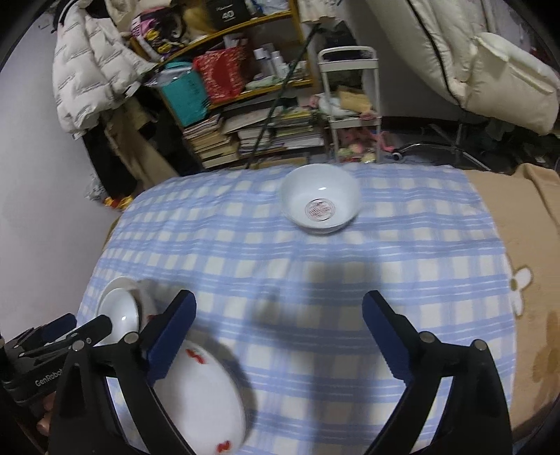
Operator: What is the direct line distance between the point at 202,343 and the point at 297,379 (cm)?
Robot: 14 cm
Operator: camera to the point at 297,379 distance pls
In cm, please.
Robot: 20 cm
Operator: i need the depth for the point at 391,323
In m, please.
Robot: 0.07 m
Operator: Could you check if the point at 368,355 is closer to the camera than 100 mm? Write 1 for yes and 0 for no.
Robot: 0
